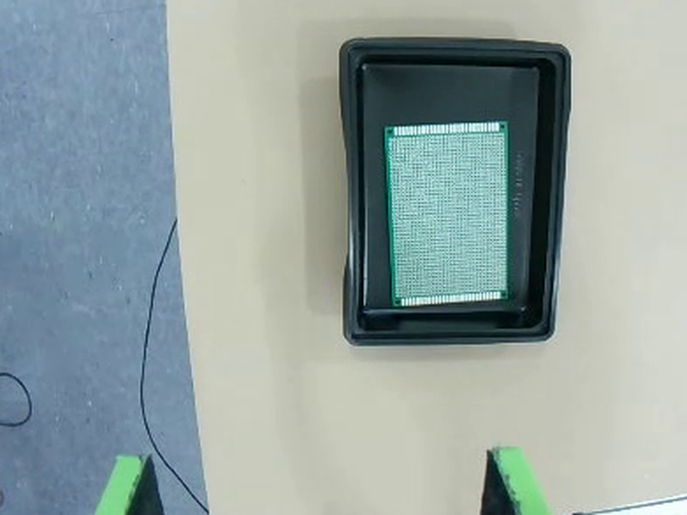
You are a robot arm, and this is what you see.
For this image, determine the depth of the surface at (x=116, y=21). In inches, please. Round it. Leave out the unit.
46
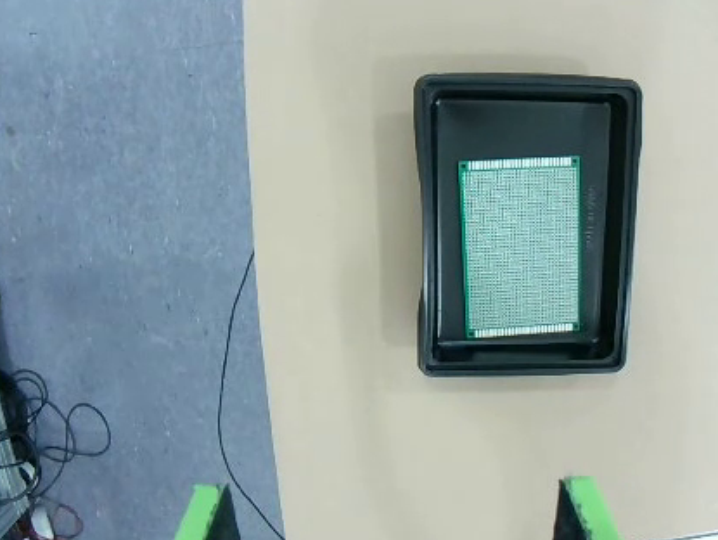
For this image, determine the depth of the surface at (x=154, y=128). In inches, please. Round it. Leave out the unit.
49
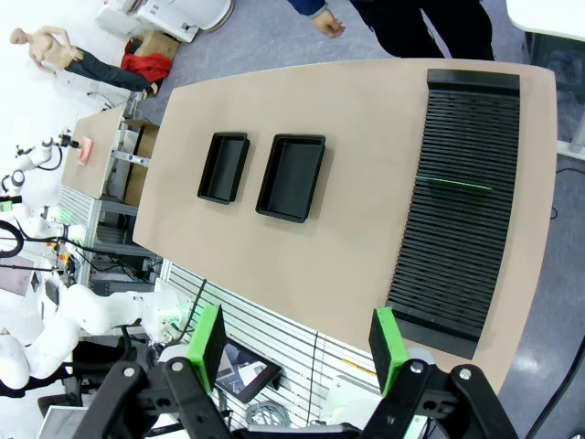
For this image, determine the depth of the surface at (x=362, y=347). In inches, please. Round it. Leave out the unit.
23
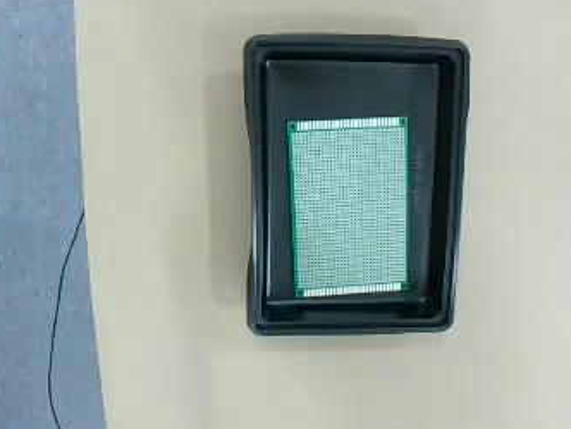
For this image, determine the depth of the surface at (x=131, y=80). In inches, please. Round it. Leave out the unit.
15
